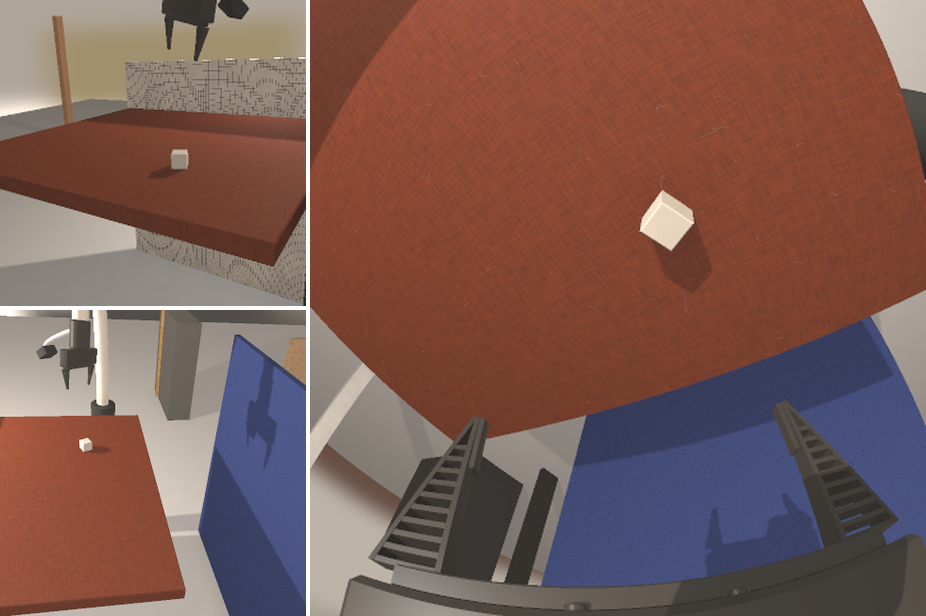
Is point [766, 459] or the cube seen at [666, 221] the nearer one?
The cube seen at [666, 221]
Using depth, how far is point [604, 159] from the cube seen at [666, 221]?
6.8 cm
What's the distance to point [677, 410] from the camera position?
79.9 cm
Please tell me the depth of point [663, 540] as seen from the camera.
55.3 cm
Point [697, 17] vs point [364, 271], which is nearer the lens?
Point [697, 17]
